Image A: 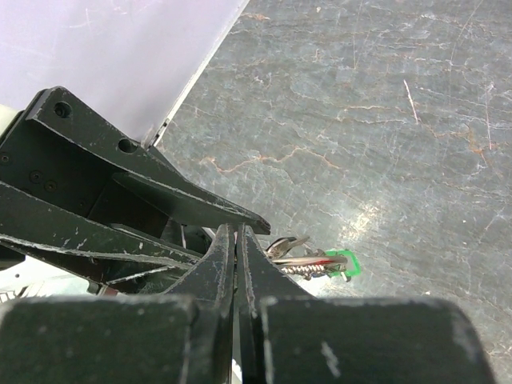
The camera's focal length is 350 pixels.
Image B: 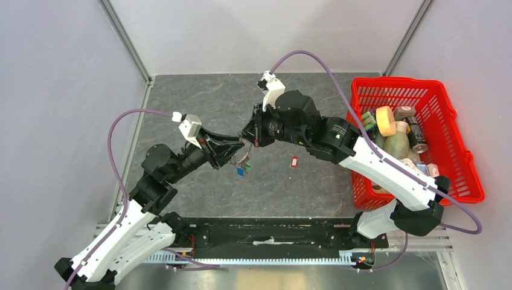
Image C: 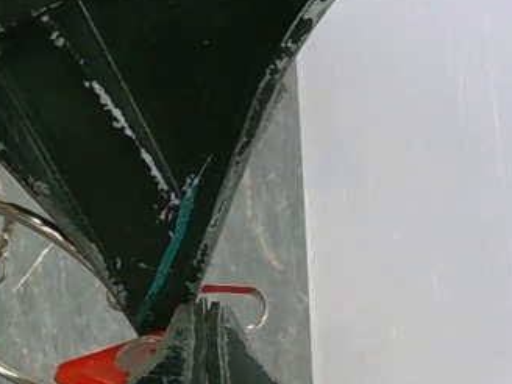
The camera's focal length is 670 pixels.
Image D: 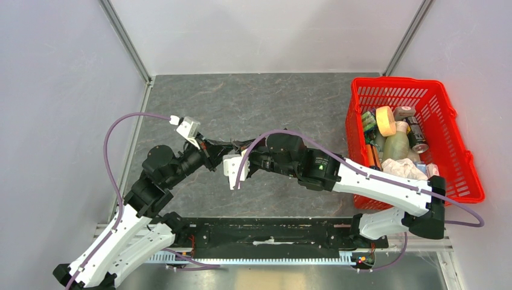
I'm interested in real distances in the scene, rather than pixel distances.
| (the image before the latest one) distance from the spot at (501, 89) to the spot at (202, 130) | 67.4 cm |
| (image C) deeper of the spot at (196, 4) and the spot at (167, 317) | The spot at (167, 317) |
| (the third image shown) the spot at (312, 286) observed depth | 81.5 cm |
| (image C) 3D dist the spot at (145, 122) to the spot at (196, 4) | 2.4 cm |
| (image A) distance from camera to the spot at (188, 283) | 8.6 cm |
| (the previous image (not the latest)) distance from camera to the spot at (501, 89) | 74.0 cm |
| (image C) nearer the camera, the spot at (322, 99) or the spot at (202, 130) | The spot at (202, 130) |
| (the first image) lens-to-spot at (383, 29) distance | 51.4 cm |
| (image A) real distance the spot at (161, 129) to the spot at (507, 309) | 64.0 cm |
